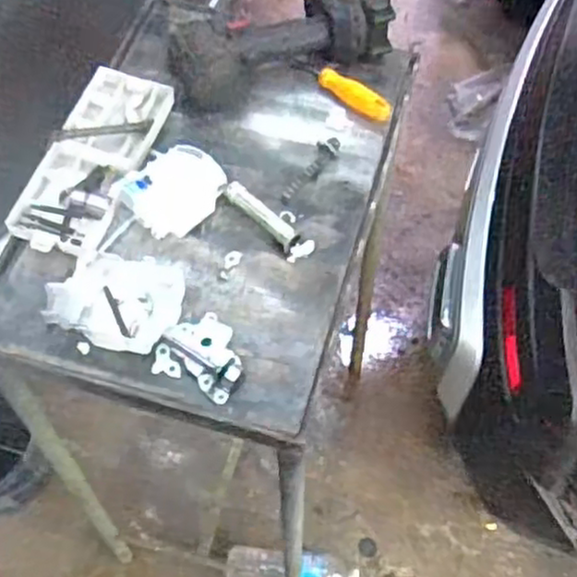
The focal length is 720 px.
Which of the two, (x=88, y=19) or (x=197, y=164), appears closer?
(x=197, y=164)

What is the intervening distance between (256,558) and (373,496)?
256mm

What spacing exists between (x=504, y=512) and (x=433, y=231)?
713 millimetres

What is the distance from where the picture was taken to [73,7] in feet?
3.997

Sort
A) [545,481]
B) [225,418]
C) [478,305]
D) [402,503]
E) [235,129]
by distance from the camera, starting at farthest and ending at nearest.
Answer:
[402,503], [478,305], [545,481], [235,129], [225,418]

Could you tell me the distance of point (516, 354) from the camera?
1.157 metres

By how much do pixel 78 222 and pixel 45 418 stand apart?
2.830ft

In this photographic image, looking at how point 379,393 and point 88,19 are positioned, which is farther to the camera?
point 379,393

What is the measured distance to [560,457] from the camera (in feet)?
3.606

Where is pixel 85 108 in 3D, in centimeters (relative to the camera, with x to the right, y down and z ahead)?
(-21.2, -18.8, 76.5)

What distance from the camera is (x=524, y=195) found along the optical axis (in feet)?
3.960

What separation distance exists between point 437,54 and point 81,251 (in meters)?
1.572

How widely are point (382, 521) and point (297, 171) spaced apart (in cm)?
86.2

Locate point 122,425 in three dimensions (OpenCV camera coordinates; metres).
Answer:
(-0.323, 0.266, 1.388)

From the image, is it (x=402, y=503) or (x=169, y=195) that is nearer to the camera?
(x=169, y=195)

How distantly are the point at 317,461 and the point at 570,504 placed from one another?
20.08 inches

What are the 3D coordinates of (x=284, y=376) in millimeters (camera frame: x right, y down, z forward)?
(-3, 77, 626)

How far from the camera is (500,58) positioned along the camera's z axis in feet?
6.646

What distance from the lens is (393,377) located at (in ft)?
5.035

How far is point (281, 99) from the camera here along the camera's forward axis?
79.3 centimetres

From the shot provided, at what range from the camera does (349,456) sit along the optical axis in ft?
4.670

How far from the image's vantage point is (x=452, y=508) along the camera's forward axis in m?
1.383

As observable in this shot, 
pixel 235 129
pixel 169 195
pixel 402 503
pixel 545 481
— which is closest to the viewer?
pixel 169 195
